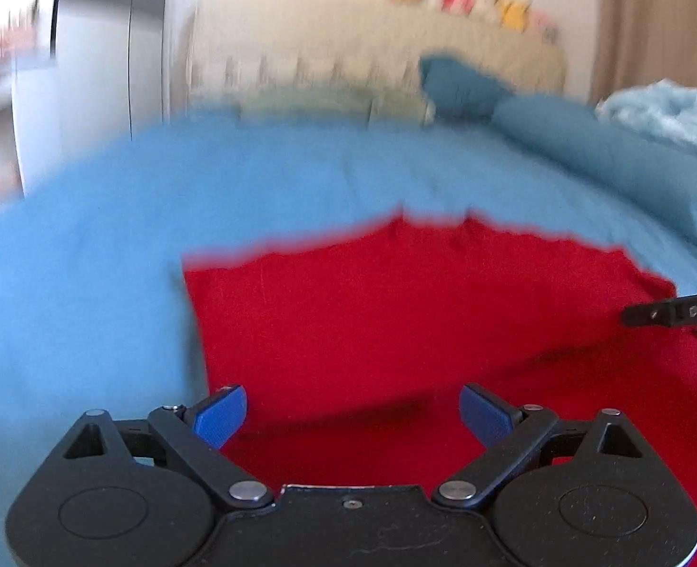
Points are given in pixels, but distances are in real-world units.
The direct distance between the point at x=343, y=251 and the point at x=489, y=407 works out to 0.18 meters.
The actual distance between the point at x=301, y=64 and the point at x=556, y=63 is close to 1.22 meters.
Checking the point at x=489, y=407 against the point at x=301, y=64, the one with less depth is the point at x=489, y=407.
